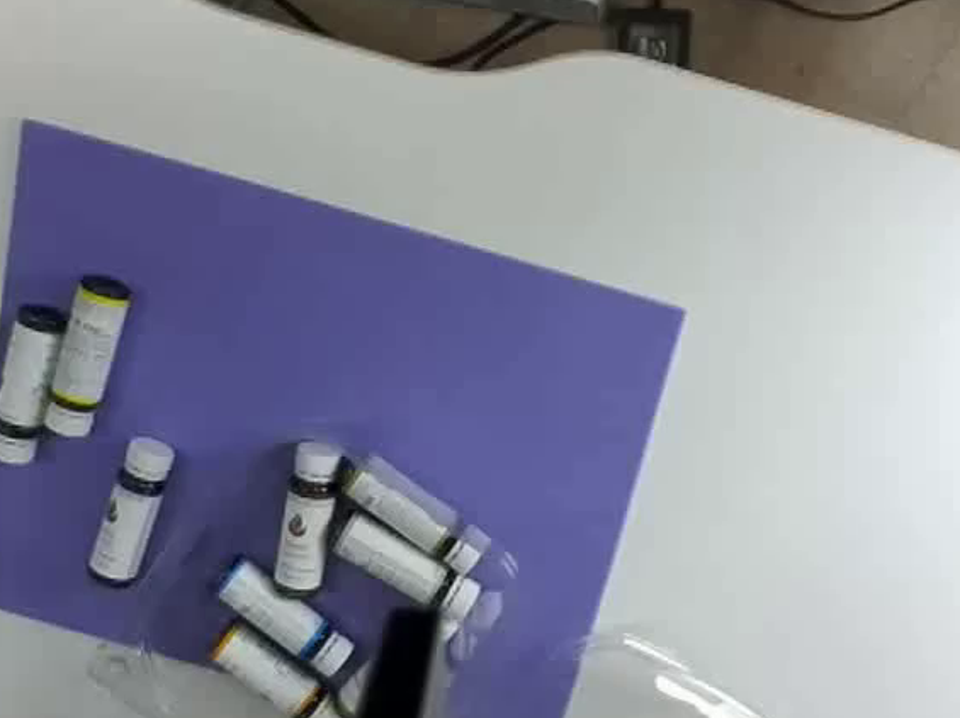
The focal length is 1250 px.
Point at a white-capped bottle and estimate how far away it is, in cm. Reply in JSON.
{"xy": [148, 457], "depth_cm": 61.8}
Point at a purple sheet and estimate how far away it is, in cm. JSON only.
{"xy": [330, 326], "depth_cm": 60.7}
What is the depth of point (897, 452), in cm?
61.2
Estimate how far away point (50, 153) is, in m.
0.589
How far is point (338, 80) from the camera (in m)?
0.570
